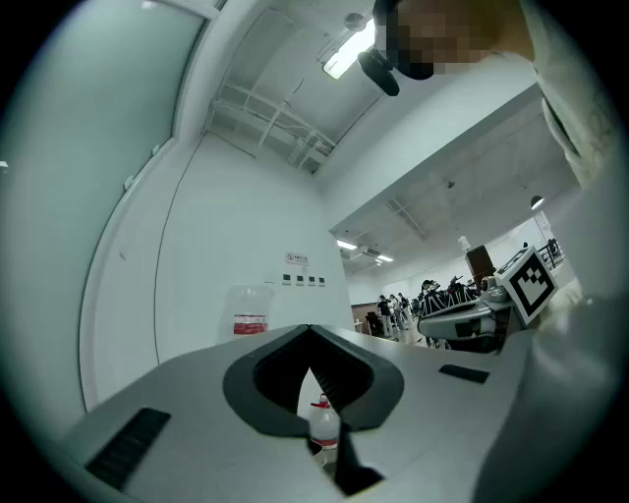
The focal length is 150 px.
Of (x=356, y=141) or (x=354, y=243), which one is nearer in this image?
(x=356, y=141)

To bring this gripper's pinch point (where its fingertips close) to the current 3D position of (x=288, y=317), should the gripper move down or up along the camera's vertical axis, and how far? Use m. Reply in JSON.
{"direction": "down", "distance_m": 0.488}

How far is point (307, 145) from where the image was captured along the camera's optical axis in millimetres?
1997

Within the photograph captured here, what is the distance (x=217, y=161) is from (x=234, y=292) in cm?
139.9

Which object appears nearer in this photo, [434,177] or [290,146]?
[290,146]

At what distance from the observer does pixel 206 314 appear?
76.5 centimetres

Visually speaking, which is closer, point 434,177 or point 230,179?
point 230,179

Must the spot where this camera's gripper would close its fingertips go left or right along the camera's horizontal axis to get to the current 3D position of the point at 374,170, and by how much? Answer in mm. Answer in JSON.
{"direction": "right", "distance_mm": 711}

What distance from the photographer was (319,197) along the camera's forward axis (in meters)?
2.234

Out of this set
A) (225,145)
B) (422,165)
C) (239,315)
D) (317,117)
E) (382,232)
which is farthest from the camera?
(382,232)

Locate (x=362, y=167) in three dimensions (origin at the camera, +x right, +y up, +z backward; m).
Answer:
(0.626, 1.088, -1.732)

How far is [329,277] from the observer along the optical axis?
1629 mm

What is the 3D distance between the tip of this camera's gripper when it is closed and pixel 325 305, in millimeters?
1409

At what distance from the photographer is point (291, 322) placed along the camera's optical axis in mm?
1122

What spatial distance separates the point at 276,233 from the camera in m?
1.410

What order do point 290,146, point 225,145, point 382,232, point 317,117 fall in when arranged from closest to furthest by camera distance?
point 225,145 → point 317,117 → point 290,146 → point 382,232

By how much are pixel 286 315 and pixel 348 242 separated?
3604 millimetres

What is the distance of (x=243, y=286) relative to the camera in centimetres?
78.0

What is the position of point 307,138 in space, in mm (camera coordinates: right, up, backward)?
(-100, 1622, -1823)

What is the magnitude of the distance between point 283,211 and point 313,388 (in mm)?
1705

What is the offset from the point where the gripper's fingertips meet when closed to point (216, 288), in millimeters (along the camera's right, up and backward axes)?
(-660, -199, -764)

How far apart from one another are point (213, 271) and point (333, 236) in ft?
4.978

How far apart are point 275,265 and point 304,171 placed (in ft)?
5.980

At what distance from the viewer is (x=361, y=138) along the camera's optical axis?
1.787 metres

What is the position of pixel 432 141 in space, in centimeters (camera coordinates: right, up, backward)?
(110.5, 101.5, -96.5)

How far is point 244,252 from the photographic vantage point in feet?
3.645

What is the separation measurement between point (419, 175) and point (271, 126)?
5.637 feet
